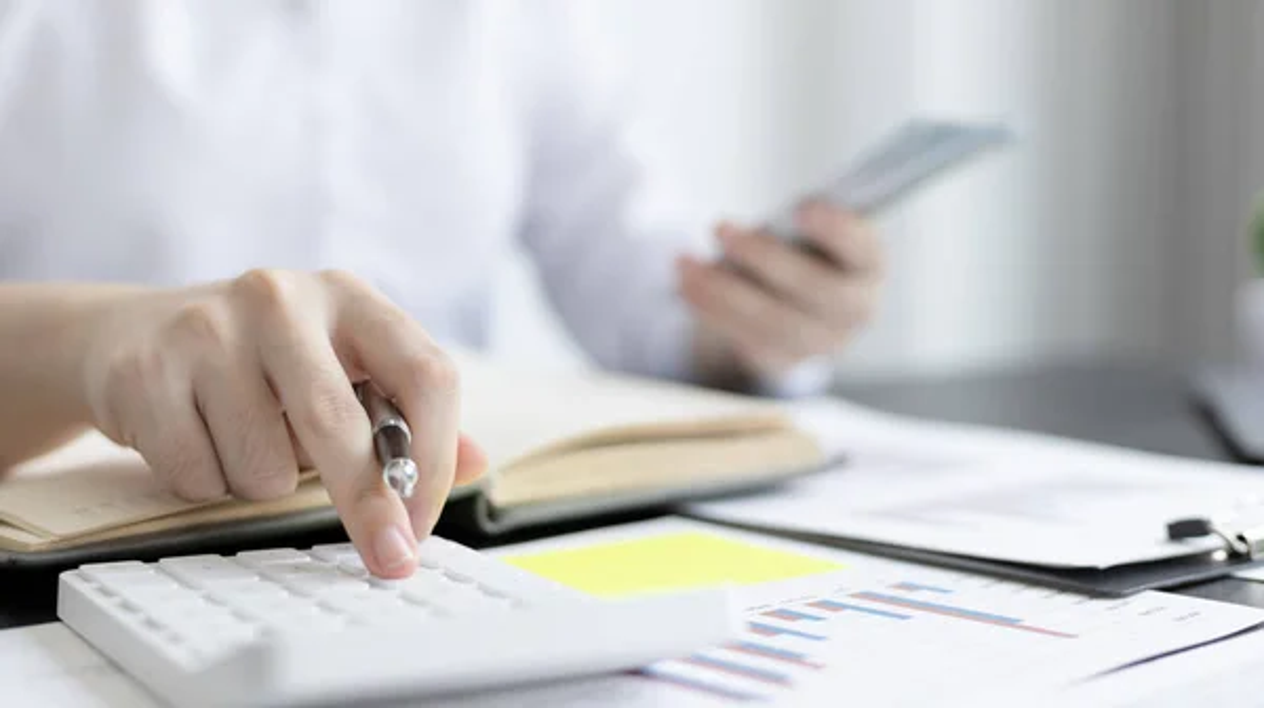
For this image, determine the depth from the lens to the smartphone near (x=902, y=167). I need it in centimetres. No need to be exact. approx. 99 cm
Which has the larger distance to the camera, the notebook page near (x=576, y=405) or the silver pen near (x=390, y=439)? the notebook page
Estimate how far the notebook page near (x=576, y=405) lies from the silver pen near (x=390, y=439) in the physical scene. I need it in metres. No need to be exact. approx. 0.24 m
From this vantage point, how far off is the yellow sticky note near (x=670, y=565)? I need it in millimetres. approx. 731 mm
